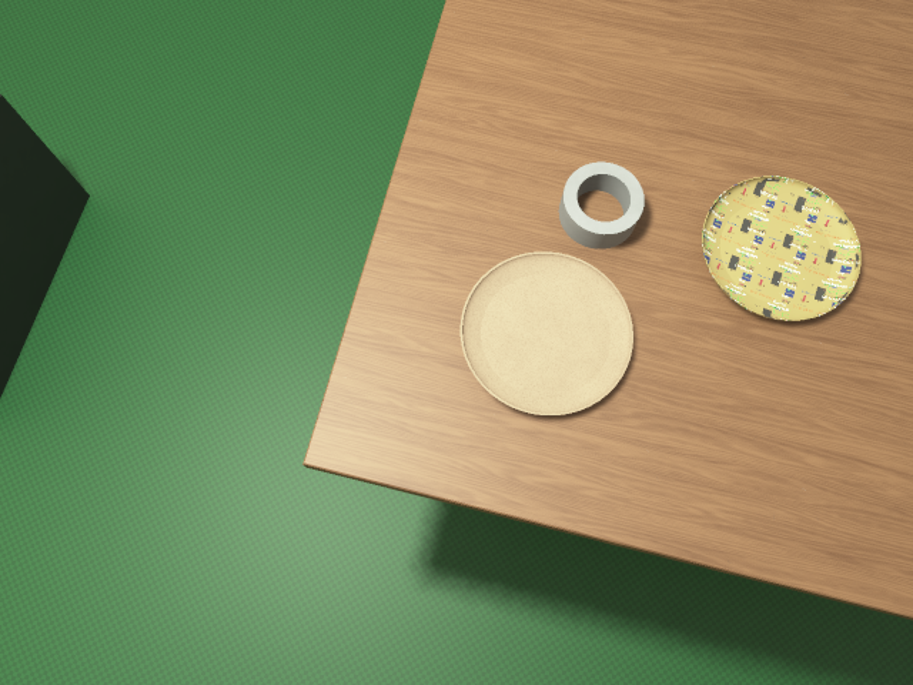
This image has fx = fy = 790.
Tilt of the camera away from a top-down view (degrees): 18 deg
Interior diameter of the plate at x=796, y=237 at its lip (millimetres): 223 millimeters
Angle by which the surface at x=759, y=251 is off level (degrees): 0 deg
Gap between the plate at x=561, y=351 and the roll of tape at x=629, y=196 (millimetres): 31 millimeters
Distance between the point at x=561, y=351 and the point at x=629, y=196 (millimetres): 244 millimeters
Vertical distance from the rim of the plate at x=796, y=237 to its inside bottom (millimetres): 20 millimeters
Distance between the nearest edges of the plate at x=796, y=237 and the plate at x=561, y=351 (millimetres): 130 millimeters
